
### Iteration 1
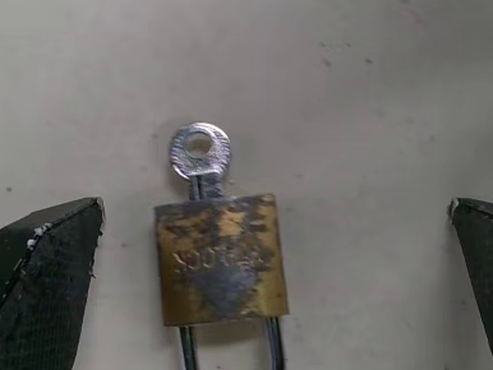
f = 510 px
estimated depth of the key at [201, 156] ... 10.4 centimetres
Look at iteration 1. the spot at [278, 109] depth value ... 10.7 centimetres

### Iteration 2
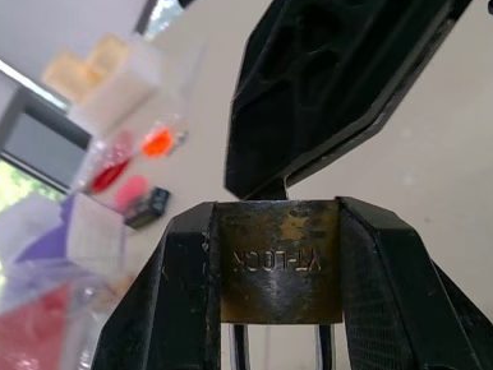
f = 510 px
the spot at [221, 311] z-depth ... 9.8 centimetres
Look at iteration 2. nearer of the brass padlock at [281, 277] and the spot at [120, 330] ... the spot at [120, 330]
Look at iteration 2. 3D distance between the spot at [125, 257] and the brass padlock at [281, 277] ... 35.5 centimetres
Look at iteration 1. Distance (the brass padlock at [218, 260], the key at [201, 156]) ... 2.3 centimetres
